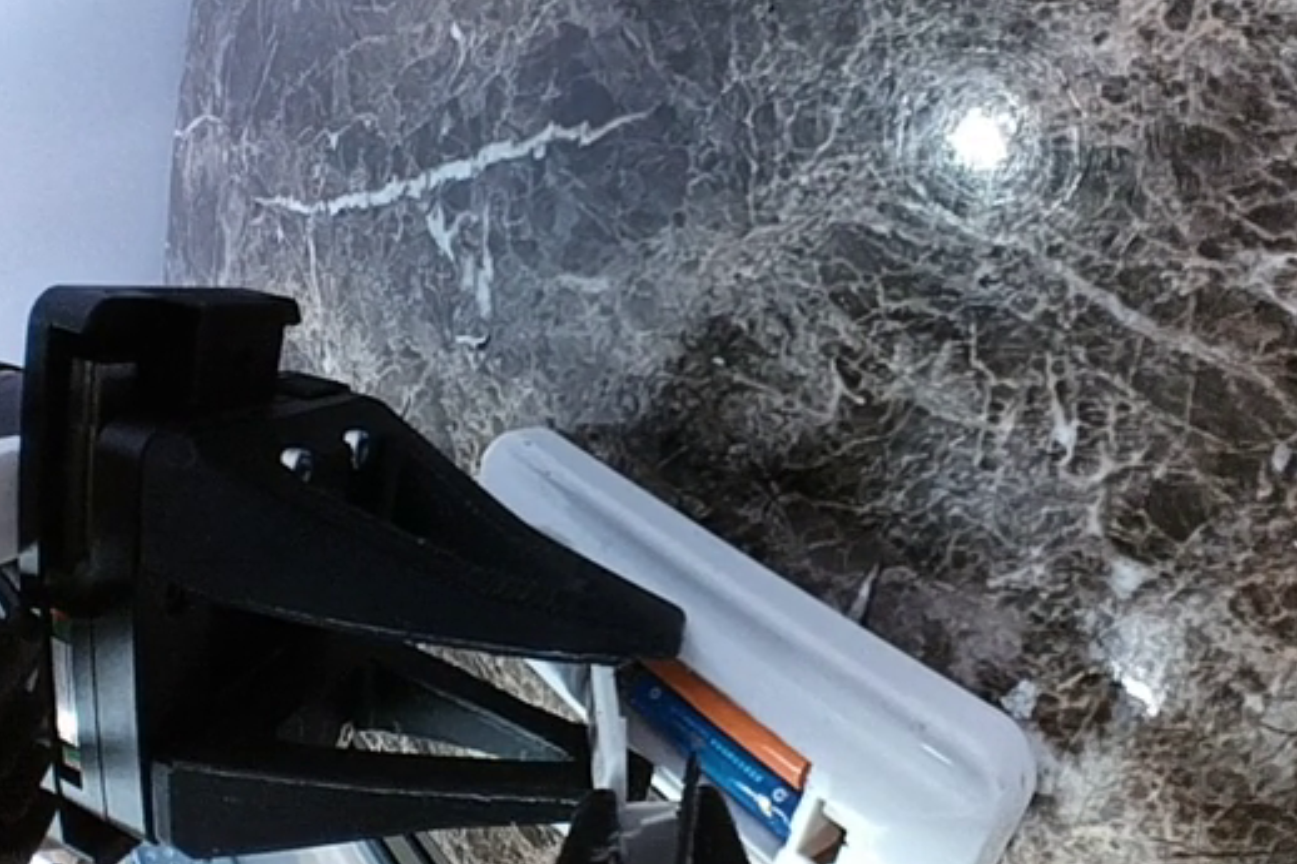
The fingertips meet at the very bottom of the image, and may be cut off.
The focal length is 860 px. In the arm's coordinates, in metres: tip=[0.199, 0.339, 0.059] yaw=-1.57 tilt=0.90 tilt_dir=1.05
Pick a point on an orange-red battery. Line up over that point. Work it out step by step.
Orange-red battery: pixel (707, 699)
Spot straight below the gripper: (808, 744)
Gap right in the picture ~ -0.019 m
Gap up in the picture ~ 0.002 m
Picture right, in the arm's axes = (cos(yaw), sin(yaw)) = (cos(-1.57), sin(-1.57)) = (0.001, -1.000)
Picture up, in the arm's axes = (-sin(yaw), cos(yaw)) = (1.000, 0.001)
Move = gap right * picture right + gap up * picture up = -0.019 * (0.001, -1.000) + 0.002 * (1.000, 0.001) = (0.002, 0.019) m
Goal = tip + move = (0.199, 0.339) + (0.002, 0.019) = (0.201, 0.358) m
Distance to move = sqrt(0.002**2 + 0.019**2) = 0.019 m
Lined up to begin with (within 0.02 m)? 0.019 < 0.02, so yes
